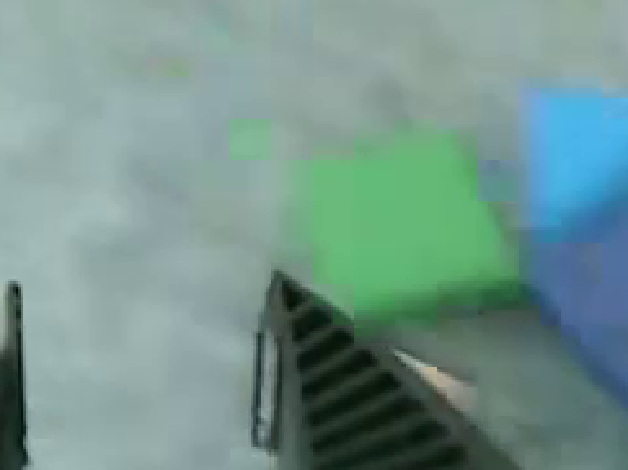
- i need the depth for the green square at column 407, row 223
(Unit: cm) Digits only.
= 20.9
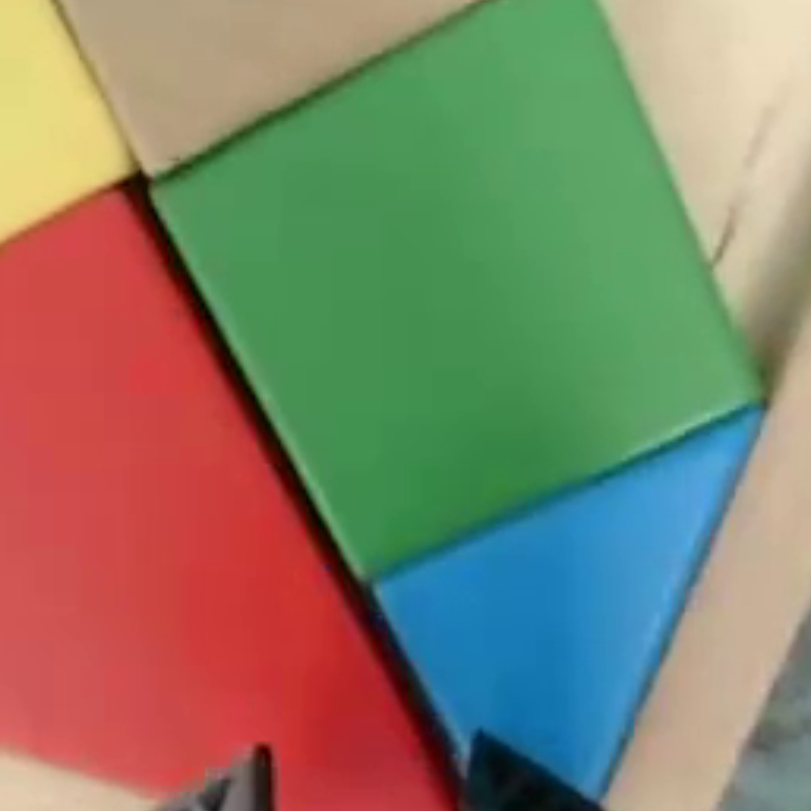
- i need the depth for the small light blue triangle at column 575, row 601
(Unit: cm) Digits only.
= 11.6
